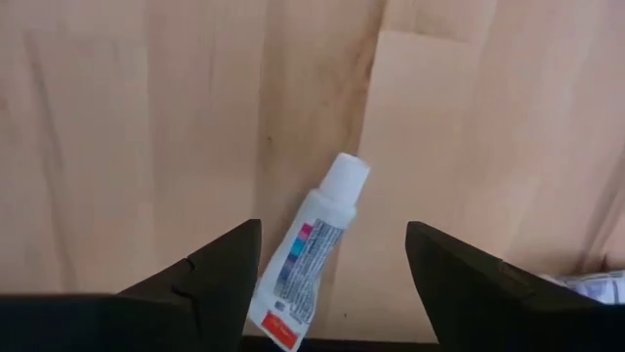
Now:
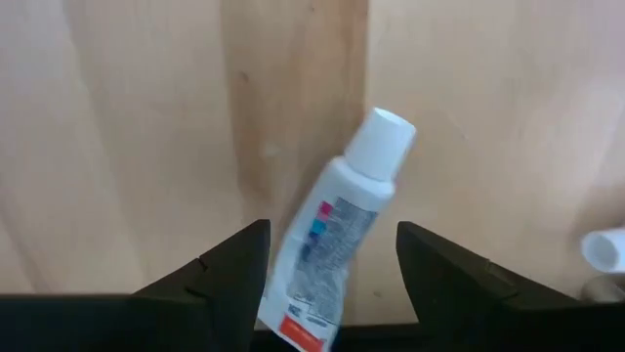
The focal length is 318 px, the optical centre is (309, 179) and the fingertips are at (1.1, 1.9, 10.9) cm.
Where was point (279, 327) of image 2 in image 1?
[262, 321]
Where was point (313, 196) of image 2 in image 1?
[297, 220]
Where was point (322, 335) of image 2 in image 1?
[298, 331]
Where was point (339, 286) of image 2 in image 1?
[315, 293]
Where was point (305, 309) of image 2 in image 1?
[288, 306]
